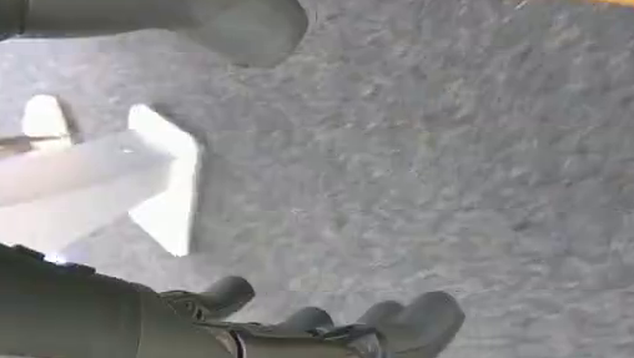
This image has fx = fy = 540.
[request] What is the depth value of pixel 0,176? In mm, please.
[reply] Roughly 1041mm
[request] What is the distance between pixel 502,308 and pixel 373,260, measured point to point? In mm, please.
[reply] Roughly 229mm
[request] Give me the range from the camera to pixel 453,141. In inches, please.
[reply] Roughly 31.4in
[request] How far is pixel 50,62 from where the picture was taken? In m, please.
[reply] Roughly 1.663m
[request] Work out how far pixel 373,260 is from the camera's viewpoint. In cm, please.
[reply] Roughly 93.4cm
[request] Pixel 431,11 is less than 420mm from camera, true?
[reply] Nope
